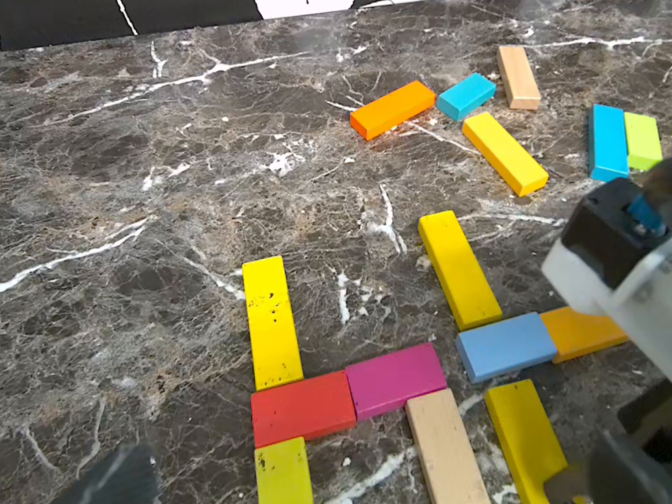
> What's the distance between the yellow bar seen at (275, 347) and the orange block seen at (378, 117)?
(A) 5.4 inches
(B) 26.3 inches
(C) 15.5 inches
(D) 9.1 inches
(D)
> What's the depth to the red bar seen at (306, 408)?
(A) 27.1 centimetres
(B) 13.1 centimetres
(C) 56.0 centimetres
(A)
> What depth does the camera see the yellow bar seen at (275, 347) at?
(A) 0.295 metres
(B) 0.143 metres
(A)
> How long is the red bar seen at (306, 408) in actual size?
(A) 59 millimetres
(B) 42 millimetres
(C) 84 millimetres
(A)
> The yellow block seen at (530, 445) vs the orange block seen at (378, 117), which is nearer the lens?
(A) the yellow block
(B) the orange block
(A)
